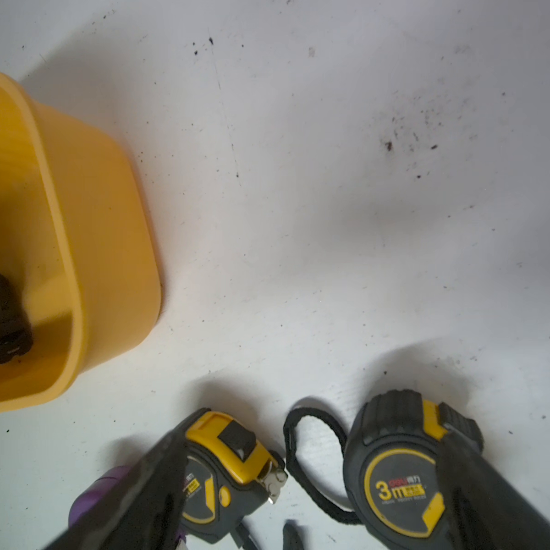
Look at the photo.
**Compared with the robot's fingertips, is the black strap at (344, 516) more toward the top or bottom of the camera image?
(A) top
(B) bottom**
B

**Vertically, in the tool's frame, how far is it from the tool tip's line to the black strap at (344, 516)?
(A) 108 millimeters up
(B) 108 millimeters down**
B

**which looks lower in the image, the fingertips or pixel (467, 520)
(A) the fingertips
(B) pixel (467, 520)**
B

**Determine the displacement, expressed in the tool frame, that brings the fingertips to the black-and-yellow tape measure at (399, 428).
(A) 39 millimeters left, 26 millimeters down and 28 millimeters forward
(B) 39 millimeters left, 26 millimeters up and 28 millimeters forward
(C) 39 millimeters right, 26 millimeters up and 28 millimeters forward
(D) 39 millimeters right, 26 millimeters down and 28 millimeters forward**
D

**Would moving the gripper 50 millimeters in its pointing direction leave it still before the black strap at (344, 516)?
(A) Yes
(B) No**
B

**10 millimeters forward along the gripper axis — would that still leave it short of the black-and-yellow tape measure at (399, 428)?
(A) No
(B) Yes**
B

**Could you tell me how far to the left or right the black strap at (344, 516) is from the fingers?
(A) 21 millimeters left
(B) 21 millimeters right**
B

